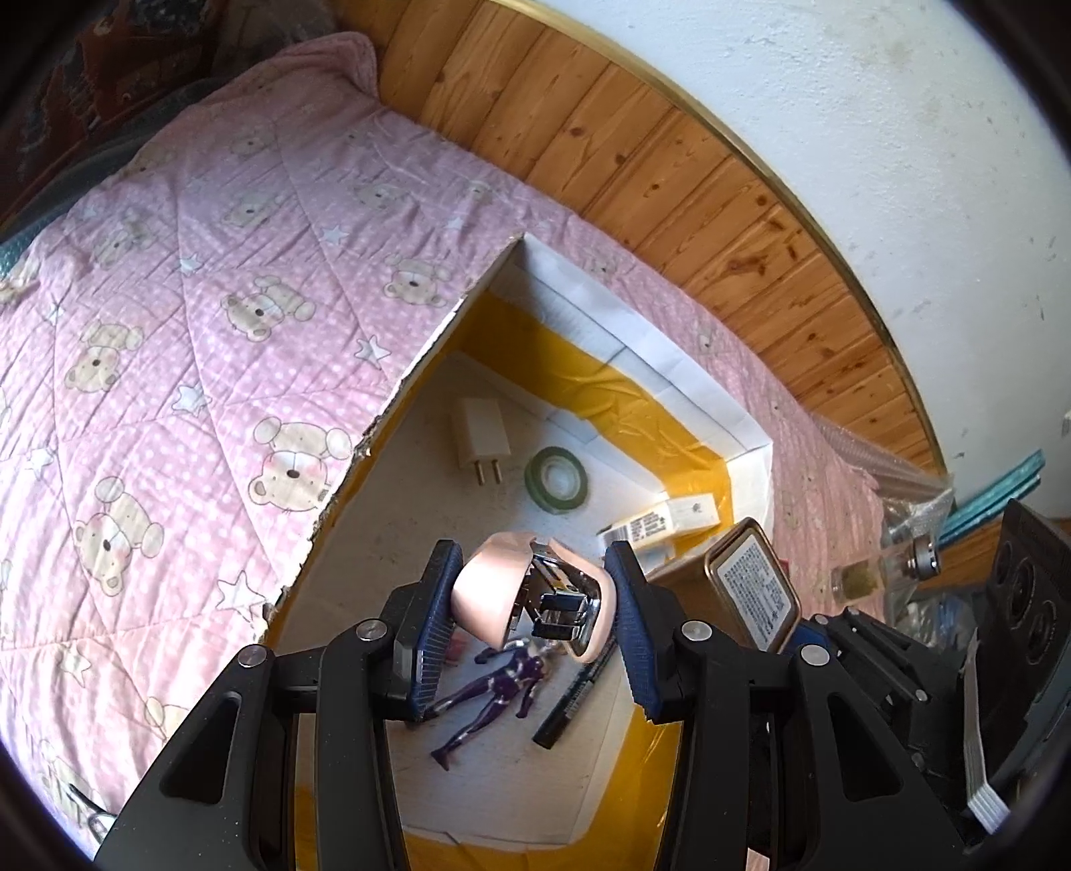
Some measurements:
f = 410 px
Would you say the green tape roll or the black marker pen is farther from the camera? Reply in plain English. Farther: the green tape roll
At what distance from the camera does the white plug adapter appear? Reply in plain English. 10.2 inches.
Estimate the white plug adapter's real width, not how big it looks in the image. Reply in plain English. 1.3 inches
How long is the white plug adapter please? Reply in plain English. Maybe 2.1 inches.
